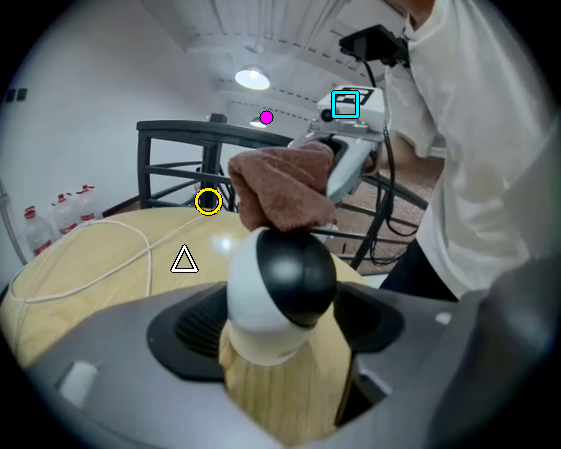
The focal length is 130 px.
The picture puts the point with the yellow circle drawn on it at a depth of 1.452 m.
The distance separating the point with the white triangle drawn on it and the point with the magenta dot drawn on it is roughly 5.534 m.
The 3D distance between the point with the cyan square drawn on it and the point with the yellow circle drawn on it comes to 1.633 m.
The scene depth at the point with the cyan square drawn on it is 0.124 m.
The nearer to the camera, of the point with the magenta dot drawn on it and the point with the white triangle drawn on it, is the point with the white triangle drawn on it.
